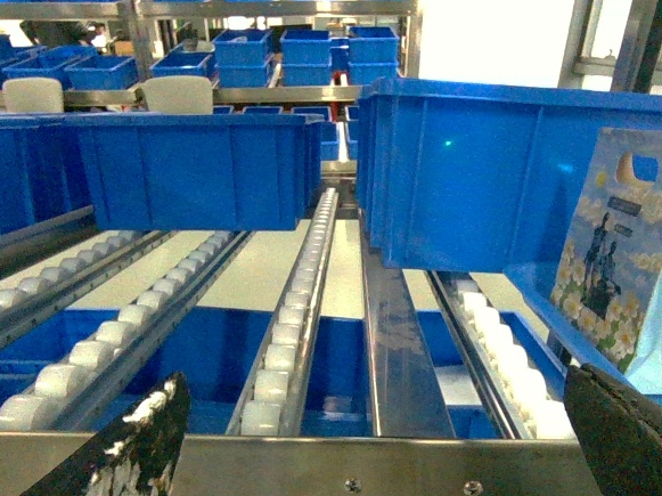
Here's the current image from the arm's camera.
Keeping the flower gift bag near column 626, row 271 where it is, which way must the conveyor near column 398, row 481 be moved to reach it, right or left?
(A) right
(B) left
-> A
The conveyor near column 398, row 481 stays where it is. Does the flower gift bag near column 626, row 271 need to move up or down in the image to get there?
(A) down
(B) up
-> A
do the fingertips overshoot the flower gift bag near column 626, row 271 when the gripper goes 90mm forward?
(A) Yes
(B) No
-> B
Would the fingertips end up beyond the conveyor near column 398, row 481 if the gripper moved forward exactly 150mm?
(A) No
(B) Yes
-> B
